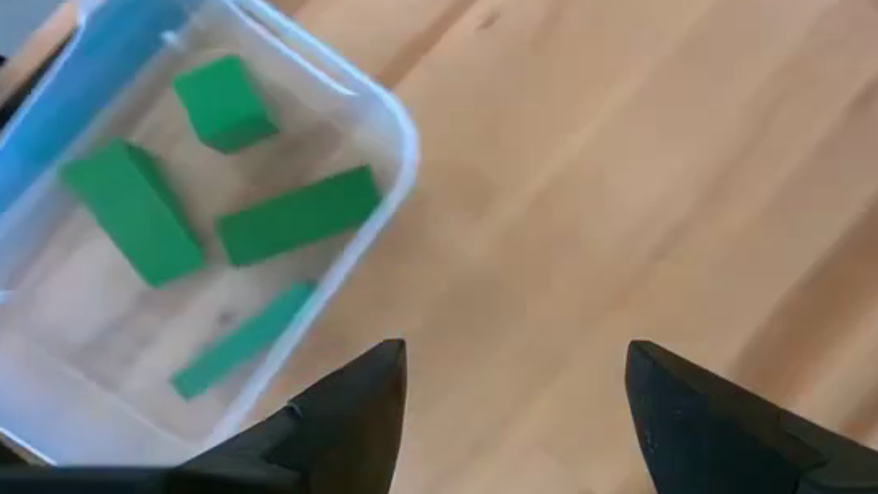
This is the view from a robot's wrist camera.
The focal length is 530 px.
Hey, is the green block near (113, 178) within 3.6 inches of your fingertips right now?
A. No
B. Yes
A
